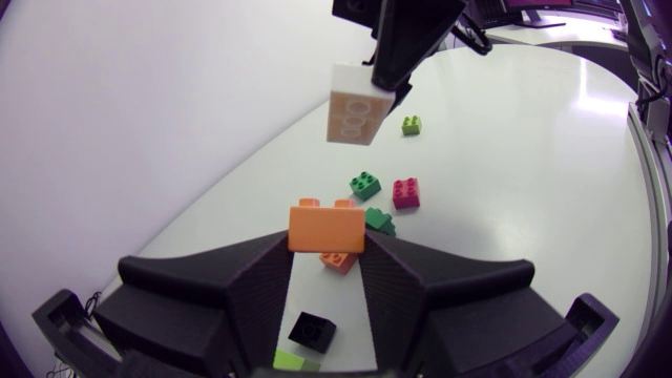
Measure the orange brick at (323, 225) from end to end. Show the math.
Physical span ≈ 3.4 cm
Edges: (289, 225), (365, 226)
Span in the image = sqrt((365 - 289)^2 + (226 - 225)^2) = 76 px
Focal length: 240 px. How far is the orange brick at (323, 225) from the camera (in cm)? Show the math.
Depth = focal length * physical span / span in the image = 240 * 3.4 / 76 = 10.7 cm
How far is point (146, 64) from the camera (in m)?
0.45
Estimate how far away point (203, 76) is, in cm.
56.3
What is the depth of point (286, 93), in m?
0.73
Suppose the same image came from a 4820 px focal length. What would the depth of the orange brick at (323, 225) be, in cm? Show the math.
Depth = focal length * physical span / span in the image = 4820 * 3.4 / 76 = 215.6 cm
